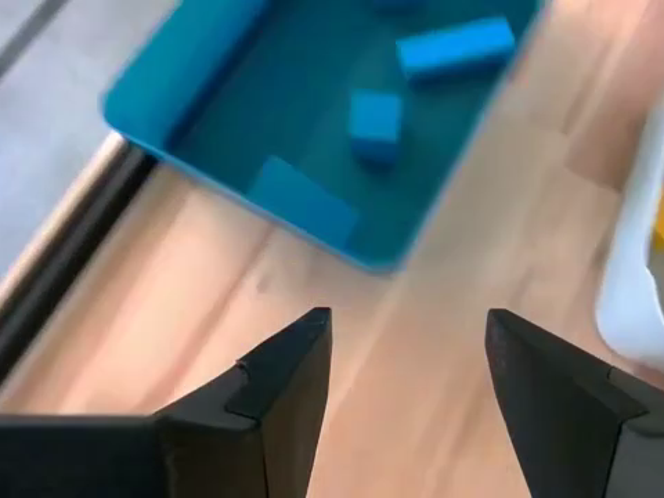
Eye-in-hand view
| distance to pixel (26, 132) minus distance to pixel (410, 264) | 1.110 m |
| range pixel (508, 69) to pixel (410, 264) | 0.151 m |
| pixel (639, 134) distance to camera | 0.268 m |
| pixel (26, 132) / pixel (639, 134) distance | 1.567 m |
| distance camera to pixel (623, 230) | 0.237 m |
